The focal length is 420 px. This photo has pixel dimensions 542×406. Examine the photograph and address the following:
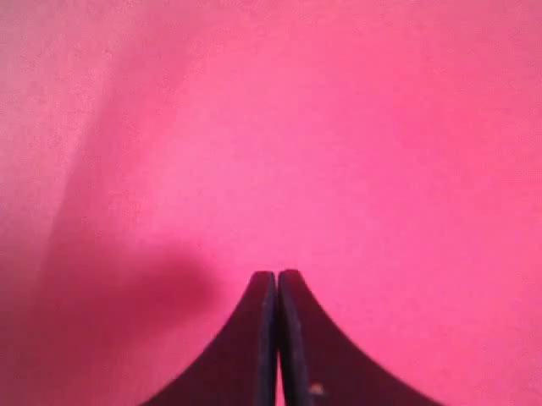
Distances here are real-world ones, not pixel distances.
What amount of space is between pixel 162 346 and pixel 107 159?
0.06 m

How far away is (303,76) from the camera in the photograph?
0.14 meters

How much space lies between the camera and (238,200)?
14.0 cm

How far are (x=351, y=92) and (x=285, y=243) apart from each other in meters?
0.06

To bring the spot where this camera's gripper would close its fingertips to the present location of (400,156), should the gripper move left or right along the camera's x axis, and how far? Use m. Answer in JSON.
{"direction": "right", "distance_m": 0.046}

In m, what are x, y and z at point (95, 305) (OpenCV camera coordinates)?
(-0.056, 0.038, 0.135)

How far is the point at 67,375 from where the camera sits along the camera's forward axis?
5.23 inches

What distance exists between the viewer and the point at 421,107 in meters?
0.15

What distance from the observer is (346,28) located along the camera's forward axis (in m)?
0.15

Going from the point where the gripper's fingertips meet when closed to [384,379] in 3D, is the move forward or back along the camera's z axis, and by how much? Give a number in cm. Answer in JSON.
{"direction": "back", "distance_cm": 5.2}

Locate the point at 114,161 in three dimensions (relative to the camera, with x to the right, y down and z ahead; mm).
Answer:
(-51, -8, 138)

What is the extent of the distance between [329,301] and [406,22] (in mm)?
100

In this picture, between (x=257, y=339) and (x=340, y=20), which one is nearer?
(x=257, y=339)

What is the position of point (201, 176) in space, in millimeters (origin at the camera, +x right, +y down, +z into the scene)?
(-23, -4, 140)

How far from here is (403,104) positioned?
146mm

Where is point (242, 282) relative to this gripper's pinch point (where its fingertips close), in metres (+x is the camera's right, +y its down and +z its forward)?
(-0.009, 0.000, 0.019)

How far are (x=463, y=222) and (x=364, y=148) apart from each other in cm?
4.2

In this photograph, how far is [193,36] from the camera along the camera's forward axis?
0.469 feet

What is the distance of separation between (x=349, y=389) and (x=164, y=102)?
0.11 metres

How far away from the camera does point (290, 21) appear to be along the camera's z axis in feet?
0.48

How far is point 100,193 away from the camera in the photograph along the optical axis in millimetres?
137

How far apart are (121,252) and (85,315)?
0.074 ft

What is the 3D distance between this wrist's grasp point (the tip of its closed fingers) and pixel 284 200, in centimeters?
3.5

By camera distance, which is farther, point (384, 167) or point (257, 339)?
point (384, 167)
